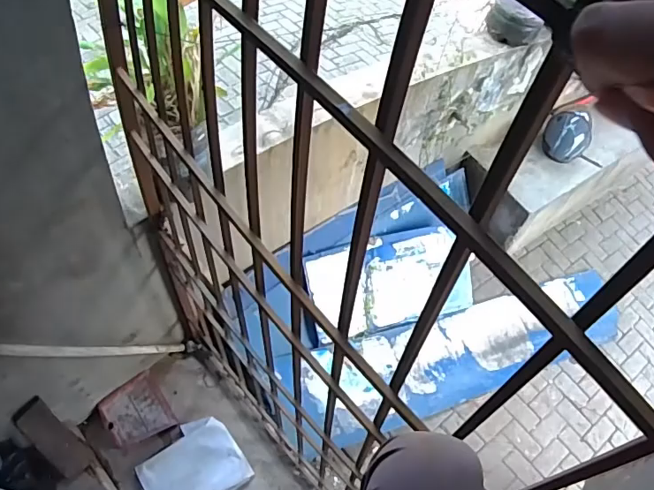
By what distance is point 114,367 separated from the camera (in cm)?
180.2

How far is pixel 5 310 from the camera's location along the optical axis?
123.7cm

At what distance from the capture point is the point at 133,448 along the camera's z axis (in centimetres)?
181.3

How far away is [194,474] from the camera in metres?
1.766

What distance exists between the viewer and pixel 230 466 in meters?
1.757

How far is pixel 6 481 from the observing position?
1416 millimetres
